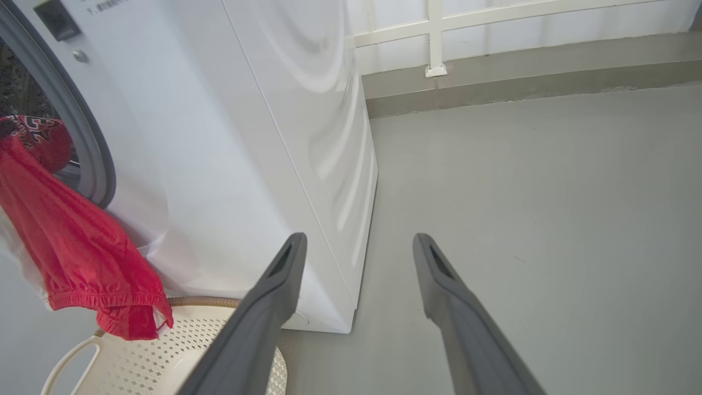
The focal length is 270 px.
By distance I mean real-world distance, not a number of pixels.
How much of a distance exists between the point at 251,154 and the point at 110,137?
0.138m

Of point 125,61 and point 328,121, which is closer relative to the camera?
point 125,61

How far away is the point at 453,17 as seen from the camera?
2.669ft

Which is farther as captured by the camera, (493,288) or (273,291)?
(493,288)

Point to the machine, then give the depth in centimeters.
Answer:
(247,137), 18.8 centimeters

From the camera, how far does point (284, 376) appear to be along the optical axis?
0.381 metres

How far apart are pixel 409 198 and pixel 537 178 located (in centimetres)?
27.3

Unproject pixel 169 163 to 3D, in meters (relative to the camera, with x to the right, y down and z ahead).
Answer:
(-0.138, -0.026, 0.204)

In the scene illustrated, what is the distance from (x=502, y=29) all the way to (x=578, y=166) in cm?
60.7

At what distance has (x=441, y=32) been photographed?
851mm

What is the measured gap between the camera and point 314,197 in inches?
11.52

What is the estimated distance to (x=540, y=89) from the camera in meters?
0.776

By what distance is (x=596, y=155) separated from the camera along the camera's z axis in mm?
570

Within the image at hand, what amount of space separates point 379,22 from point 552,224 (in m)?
0.791

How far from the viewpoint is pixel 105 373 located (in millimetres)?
374

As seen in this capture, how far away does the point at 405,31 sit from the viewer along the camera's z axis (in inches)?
33.57

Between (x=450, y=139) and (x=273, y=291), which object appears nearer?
(x=273, y=291)

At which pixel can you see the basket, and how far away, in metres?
(164, 356), 0.445 metres

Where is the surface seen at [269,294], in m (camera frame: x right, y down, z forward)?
(-0.021, 0.025, 0.070)
